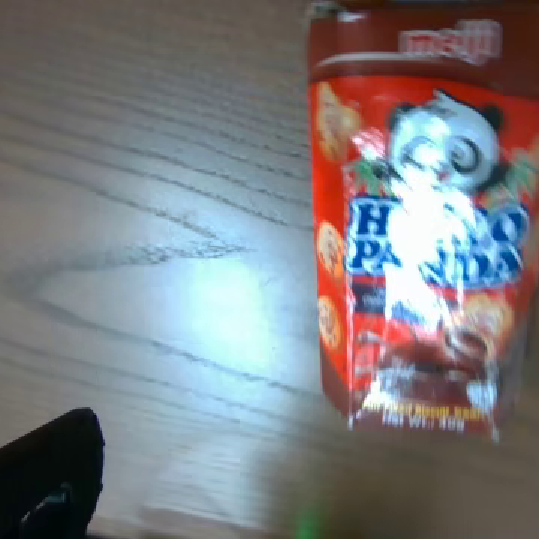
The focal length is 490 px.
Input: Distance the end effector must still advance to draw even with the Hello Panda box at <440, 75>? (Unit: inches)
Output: 2.6 in forward.
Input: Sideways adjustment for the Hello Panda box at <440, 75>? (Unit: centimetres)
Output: My estimate is 2.9 cm right.
